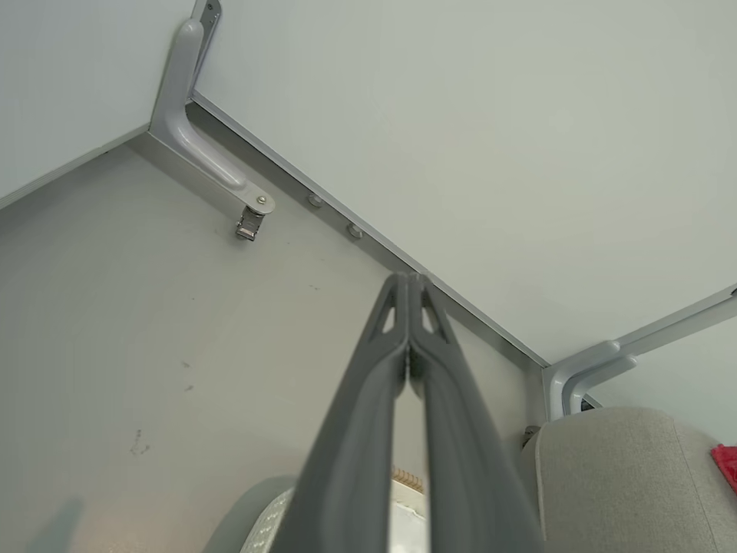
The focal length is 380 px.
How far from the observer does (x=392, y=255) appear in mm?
835

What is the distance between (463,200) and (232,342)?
428 mm

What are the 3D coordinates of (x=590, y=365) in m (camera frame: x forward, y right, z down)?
(0.782, 0.482, 0.195)

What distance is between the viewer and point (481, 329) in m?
0.864

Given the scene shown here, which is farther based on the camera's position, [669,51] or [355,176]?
[355,176]

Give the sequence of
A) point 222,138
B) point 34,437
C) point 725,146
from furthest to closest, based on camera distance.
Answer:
point 222,138 > point 725,146 > point 34,437

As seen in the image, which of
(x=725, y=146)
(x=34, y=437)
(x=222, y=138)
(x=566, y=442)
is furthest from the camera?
(x=222, y=138)

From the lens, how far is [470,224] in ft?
2.187

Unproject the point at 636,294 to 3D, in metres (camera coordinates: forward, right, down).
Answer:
(0.649, 0.492, 0.034)

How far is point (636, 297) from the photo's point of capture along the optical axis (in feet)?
2.147

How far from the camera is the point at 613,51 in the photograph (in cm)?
42.9

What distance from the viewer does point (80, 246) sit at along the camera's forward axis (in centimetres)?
47.6

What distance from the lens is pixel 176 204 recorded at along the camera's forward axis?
22.82 inches

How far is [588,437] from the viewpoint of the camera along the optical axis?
550mm

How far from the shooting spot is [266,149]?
2.245ft

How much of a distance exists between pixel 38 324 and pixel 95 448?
147mm

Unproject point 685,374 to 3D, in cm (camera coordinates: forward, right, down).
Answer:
(72.6, 66.2, 20.6)

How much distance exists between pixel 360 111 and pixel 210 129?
0.944 feet

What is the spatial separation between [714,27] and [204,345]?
727 millimetres

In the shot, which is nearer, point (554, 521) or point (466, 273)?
point (554, 521)

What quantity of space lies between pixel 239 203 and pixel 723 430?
1.155 meters

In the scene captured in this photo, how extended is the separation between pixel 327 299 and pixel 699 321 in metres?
0.677

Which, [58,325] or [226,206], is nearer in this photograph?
[58,325]
